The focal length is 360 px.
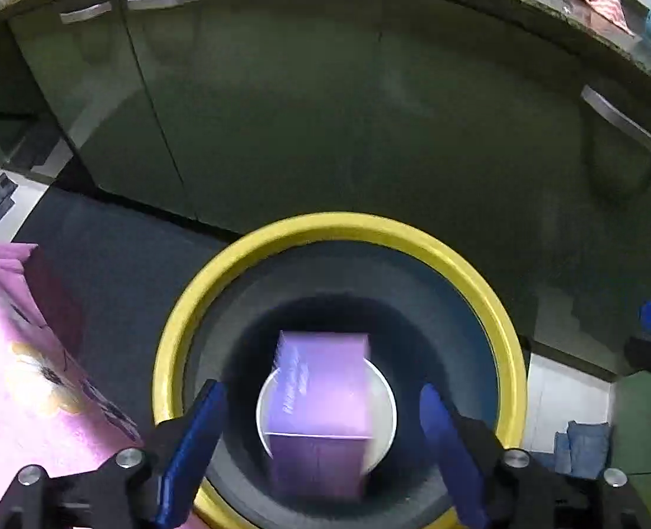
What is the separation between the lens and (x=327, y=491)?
0.629 feet

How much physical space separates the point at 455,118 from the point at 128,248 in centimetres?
94.0

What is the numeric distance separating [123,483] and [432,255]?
228 millimetres

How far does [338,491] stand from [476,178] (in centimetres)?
44.8

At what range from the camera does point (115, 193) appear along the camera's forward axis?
3.192 ft

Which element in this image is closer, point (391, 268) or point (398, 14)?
point (391, 268)

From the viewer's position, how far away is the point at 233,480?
18.3cm

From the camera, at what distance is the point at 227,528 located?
0.149 meters

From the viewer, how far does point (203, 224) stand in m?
1.009

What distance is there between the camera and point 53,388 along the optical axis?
145 mm

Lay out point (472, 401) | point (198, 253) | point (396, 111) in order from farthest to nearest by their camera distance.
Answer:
point (198, 253) > point (396, 111) > point (472, 401)

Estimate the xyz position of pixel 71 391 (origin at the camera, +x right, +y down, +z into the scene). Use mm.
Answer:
(-138, 66, 153)

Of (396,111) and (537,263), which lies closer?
(396,111)

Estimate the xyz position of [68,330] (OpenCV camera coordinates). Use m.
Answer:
(-0.336, 0.078, 0.382)

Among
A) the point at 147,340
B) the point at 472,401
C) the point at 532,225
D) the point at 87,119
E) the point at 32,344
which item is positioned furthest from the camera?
the point at 147,340

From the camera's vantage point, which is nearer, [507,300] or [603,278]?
[603,278]

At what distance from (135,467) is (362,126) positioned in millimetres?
499

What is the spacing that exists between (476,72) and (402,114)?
0.399 feet

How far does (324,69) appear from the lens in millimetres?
426

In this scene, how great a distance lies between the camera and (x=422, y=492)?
0.188 metres

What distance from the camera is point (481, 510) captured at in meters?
0.059

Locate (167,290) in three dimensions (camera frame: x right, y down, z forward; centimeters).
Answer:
(-42.4, 6.5, 91.4)

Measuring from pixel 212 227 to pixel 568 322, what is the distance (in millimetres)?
947
